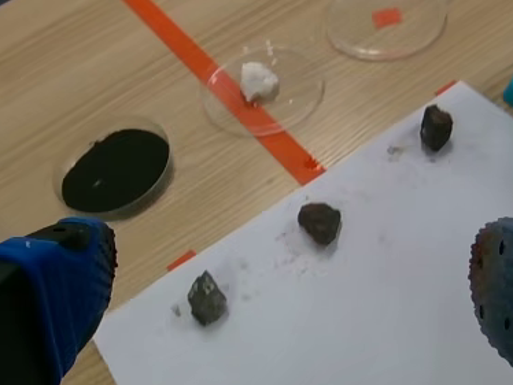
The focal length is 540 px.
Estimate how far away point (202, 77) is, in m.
0.429
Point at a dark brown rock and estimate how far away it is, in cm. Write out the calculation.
Location: (317, 218)
Endpoints: (305, 204), (336, 235)
Size in pixels = √((336 − 305)² + (235 − 204)²) = 44 px
Actual size ≈ 2.6 cm
Depth = focal length × actual size / size in pixels = 540 × 2.6 / 44 = 31.9 cm
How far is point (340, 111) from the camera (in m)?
0.382
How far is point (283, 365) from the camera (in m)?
0.295
